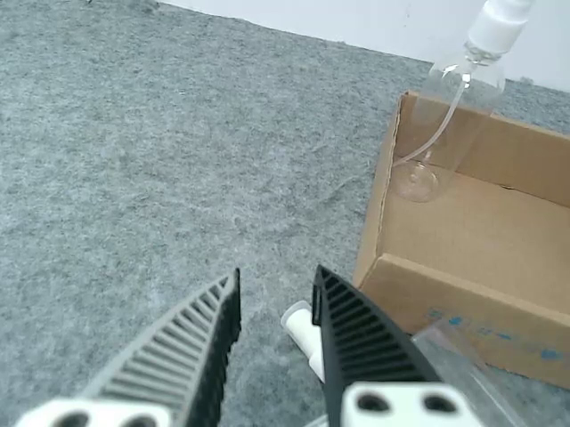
- camera depth of pixel 476,269 (centimetres): 25.6
- deeper of the cardboard box near 419,275 and pixel 283,316: pixel 283,316
- the capped bottle near 459,97 distance to camera (centimetres): 23.5
- nearer to lens (pixel 120,96 / pixel 544,69): pixel 120,96
- shallower of pixel 137,88 and pixel 553,260: pixel 553,260
- pixel 428,322 distance from lens (centimetres): 19.9
- point-to-point distance pixel 476,269–the cardboard box near 419,275 (centimetres): 10.4
